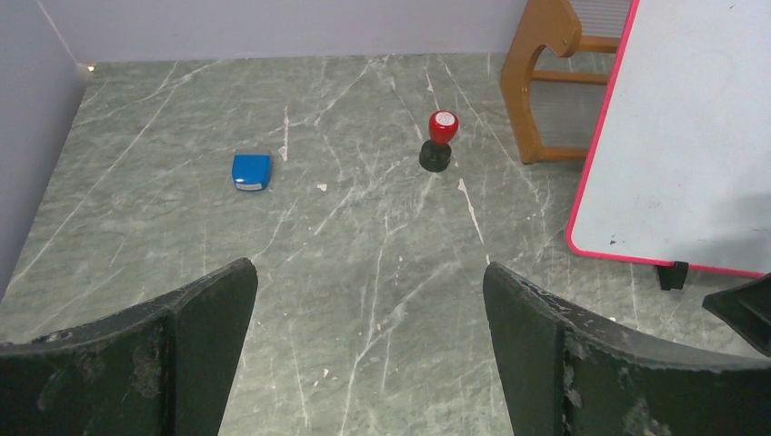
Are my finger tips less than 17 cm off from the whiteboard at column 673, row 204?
No.
